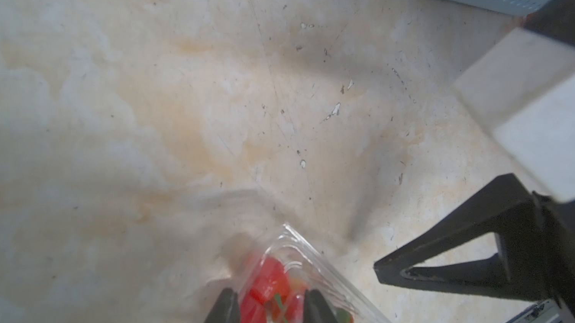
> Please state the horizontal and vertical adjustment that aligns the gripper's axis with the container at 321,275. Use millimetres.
36 mm right, 40 mm down
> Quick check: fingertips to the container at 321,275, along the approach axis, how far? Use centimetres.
roughly 3.9 cm
